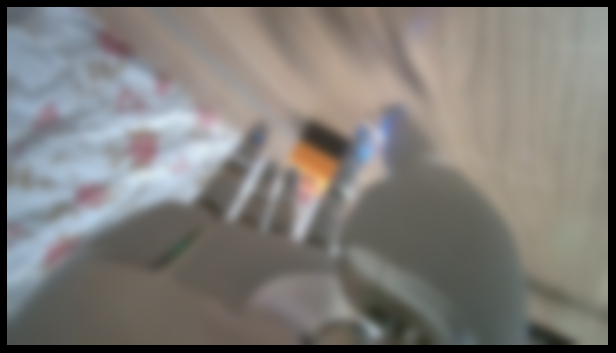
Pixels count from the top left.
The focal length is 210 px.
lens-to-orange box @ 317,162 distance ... 0.280 m.
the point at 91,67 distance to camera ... 0.421 m.
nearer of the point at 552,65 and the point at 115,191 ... The point at 552,65.
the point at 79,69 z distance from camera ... 0.412 m.
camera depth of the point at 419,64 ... 0.147 m.
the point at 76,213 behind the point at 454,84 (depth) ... 0.281 m.
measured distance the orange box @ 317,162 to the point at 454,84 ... 0.166 m.
